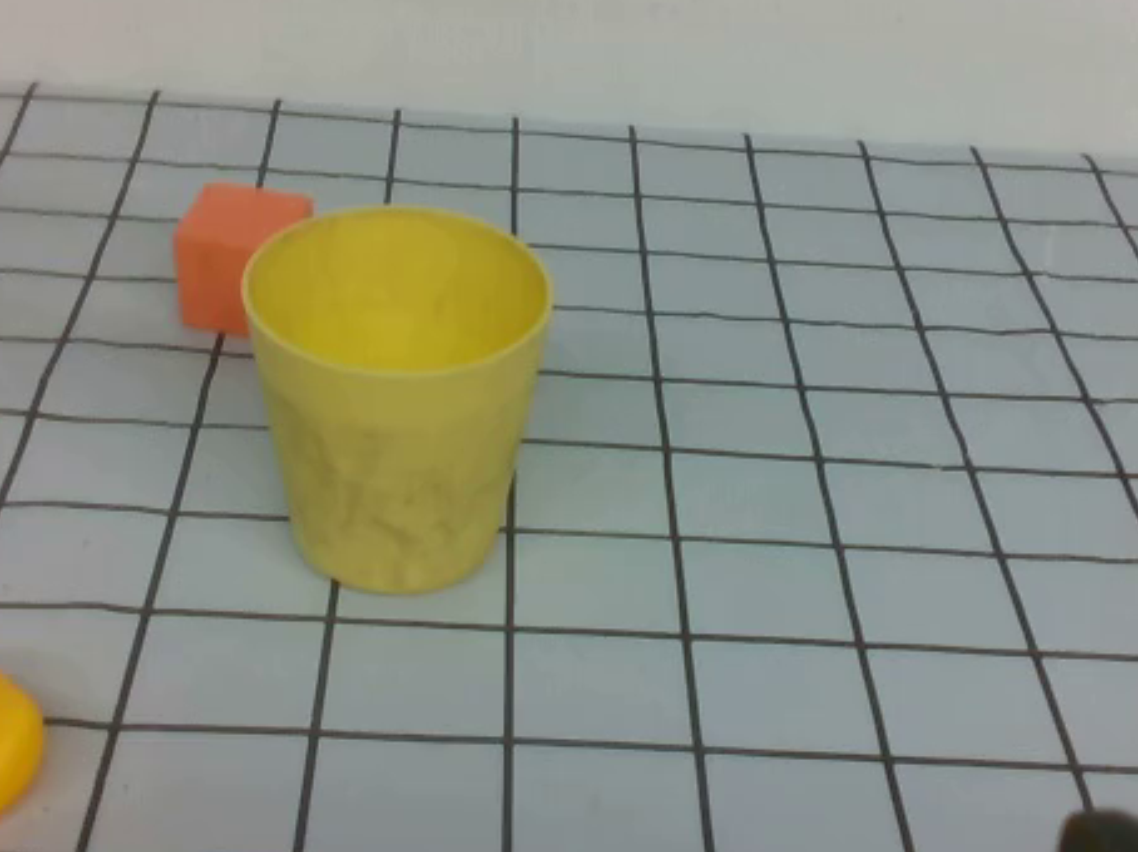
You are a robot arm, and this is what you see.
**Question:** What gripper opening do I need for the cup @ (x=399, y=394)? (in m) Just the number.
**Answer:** 0.065

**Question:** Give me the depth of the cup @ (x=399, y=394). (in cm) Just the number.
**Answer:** 35.1

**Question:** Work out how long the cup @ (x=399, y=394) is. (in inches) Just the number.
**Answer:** 4.1

